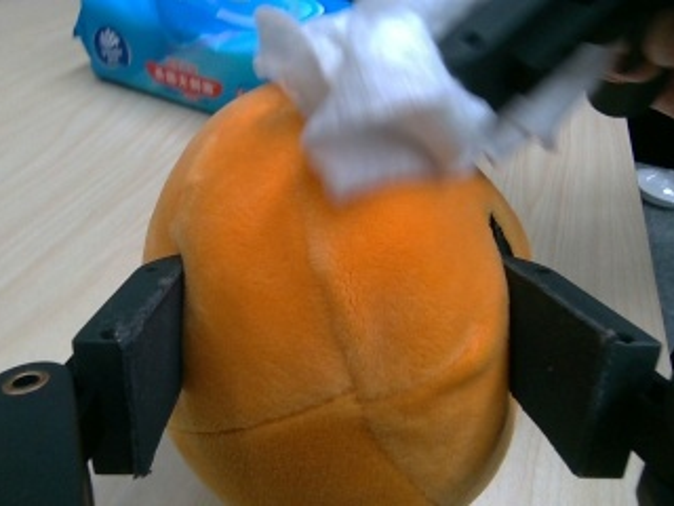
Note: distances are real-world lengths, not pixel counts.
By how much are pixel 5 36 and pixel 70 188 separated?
9.59 inches

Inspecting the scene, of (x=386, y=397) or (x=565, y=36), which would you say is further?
(x=565, y=36)

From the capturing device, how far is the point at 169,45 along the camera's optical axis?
289mm

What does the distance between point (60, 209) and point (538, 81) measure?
0.780ft

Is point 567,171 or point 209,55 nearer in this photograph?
point 209,55

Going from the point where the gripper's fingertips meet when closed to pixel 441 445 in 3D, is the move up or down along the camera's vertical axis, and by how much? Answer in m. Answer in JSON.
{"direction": "down", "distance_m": 0.023}

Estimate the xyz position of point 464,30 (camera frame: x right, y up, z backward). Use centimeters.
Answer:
(2.3, 4.0, -8.3)

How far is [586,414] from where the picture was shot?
0.072 meters

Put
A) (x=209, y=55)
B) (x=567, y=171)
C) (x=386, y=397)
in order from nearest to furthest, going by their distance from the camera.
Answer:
(x=386, y=397) → (x=209, y=55) → (x=567, y=171)

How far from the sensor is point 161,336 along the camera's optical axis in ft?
0.236

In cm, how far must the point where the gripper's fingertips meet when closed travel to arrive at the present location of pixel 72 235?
17.5

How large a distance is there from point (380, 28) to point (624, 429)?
0.073m

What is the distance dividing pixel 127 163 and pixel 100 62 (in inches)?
4.20

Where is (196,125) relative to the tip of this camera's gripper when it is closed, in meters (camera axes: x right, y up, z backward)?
(-0.096, 0.095, -0.192)

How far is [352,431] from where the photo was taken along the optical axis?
0.072 metres

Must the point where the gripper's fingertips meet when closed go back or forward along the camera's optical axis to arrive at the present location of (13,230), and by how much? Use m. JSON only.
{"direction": "forward", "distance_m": 0.107}

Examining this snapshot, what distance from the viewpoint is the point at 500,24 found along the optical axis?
0.084 meters

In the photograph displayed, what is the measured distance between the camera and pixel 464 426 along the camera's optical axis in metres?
0.076

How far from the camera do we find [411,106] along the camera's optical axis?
0.245ft

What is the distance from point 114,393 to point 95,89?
0.336 metres

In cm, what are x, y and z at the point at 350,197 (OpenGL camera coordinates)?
(0.2, 0.9, -7.2)

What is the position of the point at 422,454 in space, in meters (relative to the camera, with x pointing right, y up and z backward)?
(0.013, -0.032, -0.074)

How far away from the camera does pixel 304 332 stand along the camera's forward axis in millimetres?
72

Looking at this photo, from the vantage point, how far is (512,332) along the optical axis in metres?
0.088

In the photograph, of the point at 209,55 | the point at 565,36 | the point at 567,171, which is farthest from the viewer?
the point at 567,171

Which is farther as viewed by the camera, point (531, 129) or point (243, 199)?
point (531, 129)
